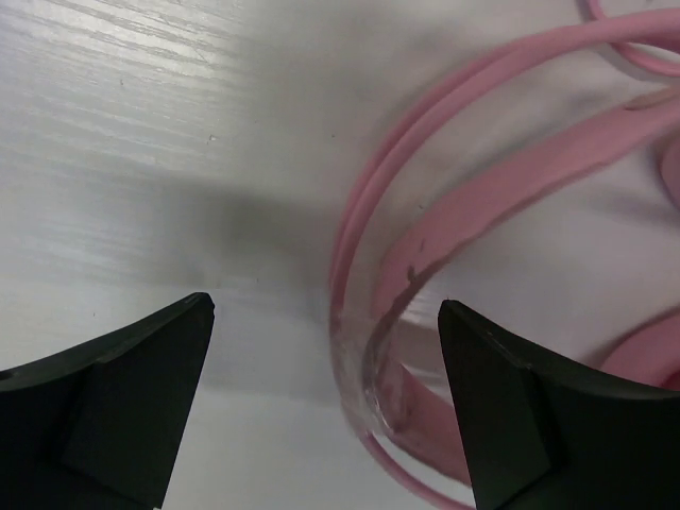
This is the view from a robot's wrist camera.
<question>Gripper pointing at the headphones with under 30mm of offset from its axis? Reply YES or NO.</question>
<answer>NO</answer>
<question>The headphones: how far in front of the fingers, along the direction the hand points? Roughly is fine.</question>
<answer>About 27mm</answer>
